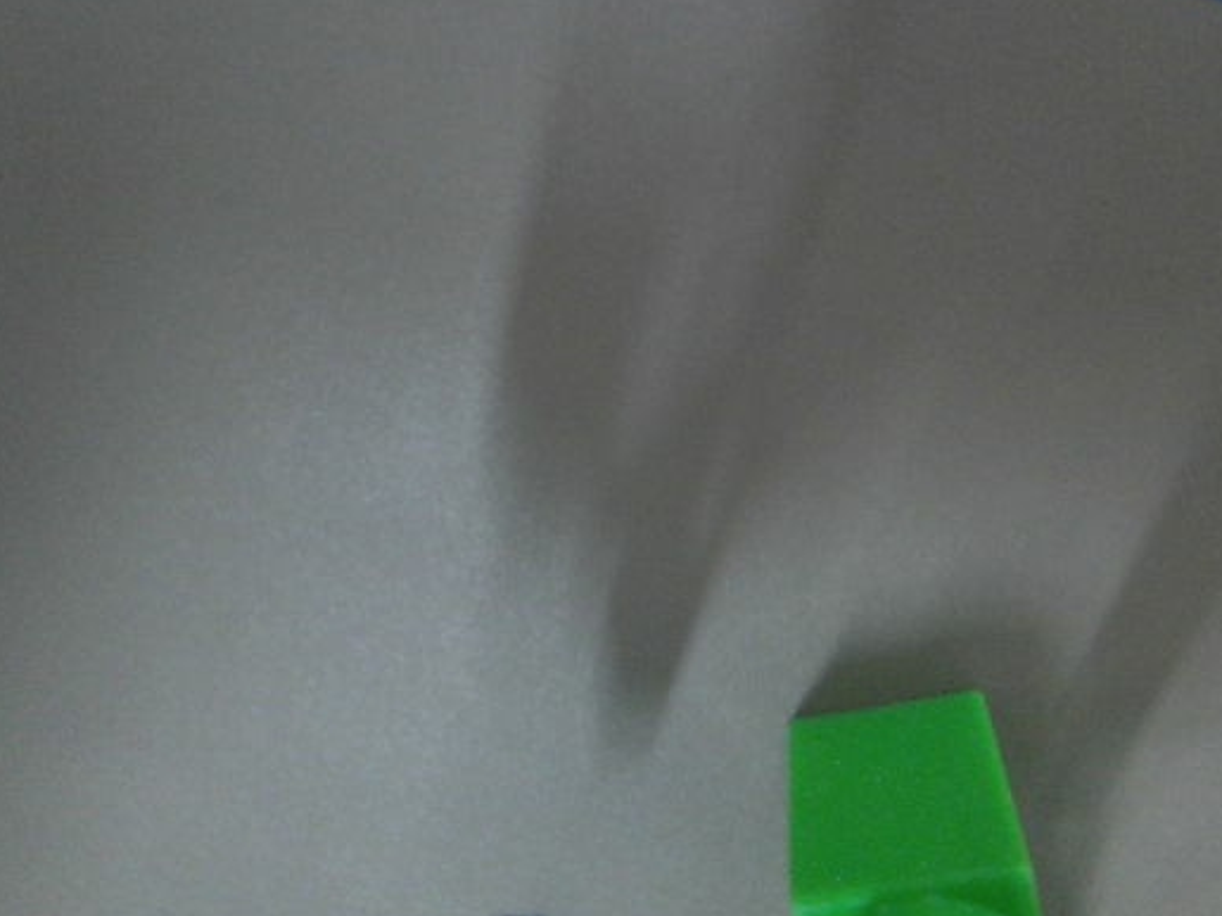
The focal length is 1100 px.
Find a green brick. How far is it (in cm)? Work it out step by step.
Position in the image: (912, 808)
Opposite edges: (788, 815), (1019, 815)
Apparent span = 1019 - 788 = 231 px
Physical span ≈ 3.2 cm
Depth = focal length * physical span / apparent span = 1100 * 3.2 / 231 = 15.2 cm
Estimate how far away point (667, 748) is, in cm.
18.0
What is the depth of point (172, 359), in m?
0.165
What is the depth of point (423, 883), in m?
0.191
